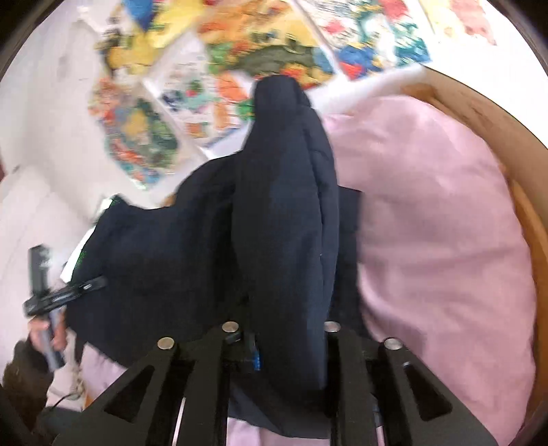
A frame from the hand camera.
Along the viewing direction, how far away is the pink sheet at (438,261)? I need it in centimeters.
17.4 centimeters or so.
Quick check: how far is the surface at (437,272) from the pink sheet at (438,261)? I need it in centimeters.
Somewhere around 1.3 centimeters.
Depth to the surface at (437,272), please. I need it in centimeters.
16.9 centimeters from the camera.
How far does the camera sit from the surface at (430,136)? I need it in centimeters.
I'd say 21.8 centimeters.
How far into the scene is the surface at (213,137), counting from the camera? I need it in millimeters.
Estimated at 648 millimeters.
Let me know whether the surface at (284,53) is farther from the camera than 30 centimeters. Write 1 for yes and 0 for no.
1
